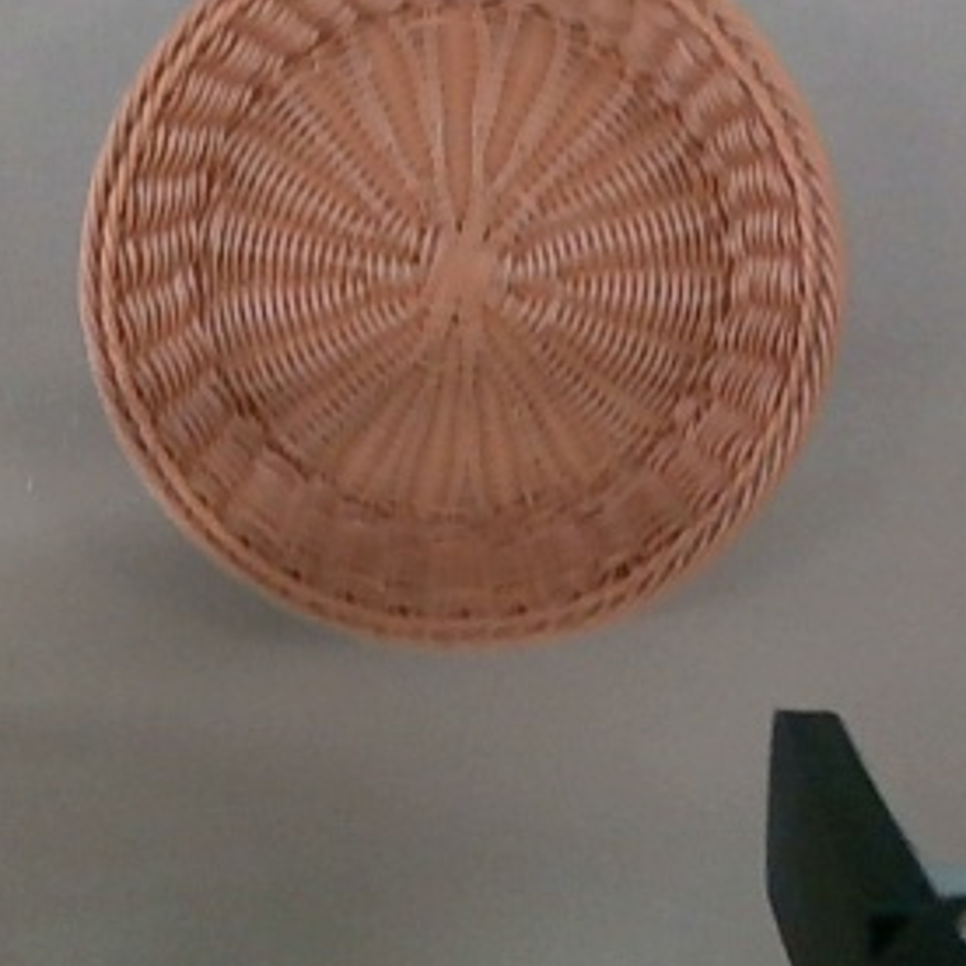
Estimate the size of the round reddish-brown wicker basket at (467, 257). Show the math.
Actual size ≈ 29.1 cm
Edges: (195, 538), (729, 3)
Size in pixels = √((729 - 195)² + (538 - 3)²) = 756 px
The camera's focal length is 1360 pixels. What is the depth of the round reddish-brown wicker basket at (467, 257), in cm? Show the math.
Depth = focal length × actual size / size in pixels = 1360 × 29.1 / 756 = 52.3 cm
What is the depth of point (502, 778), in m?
0.611
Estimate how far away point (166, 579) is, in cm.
59.5
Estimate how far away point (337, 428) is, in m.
0.572
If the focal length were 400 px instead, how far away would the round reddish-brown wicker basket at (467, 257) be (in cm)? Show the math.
Depth = focal length × actual size / size in pixels = 400 × 29.1 / 756 = 15.4 cm
